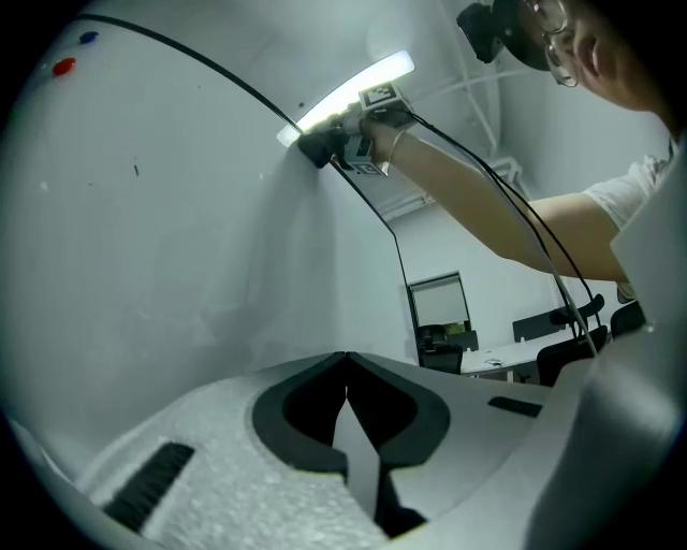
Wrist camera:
Question: Which one is farther, camera-wise: point (198,334) or point (422,243)?
Answer: Point (422,243)

Question: Checking: how far is point (442,260) from my camera right now?
Answer: Roughly 2.00 m

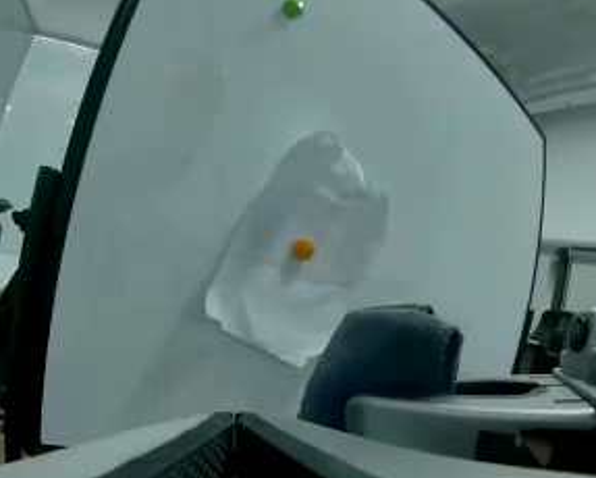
Question: Which one is farther, camera-wise: point (102,287) or point (335,46)?
Answer: Point (335,46)

Question: Checking: how far is point (277,287) from my camera right now?
Answer: Roughly 0.39 m

